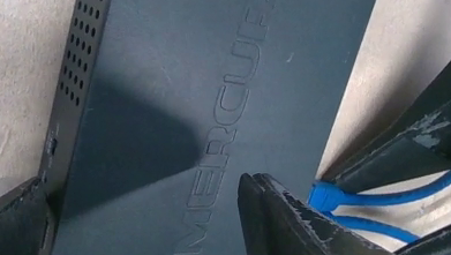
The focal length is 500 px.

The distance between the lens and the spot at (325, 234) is 10.1 centimetres.
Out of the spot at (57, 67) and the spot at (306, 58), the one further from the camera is the spot at (306, 58).
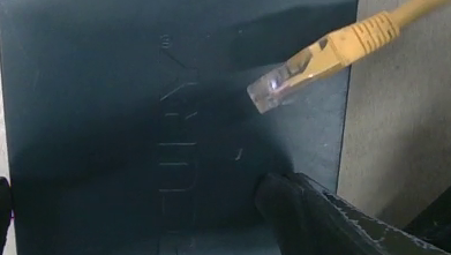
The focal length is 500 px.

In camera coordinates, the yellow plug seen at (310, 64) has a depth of 13.4 centimetres.
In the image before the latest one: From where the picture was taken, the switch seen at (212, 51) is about 15.0 centimetres away.
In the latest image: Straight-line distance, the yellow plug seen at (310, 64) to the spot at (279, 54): 1.1 centimetres.
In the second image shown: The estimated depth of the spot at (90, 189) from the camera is 14.4 centimetres.
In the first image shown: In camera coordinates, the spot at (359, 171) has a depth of 23.4 centimetres.
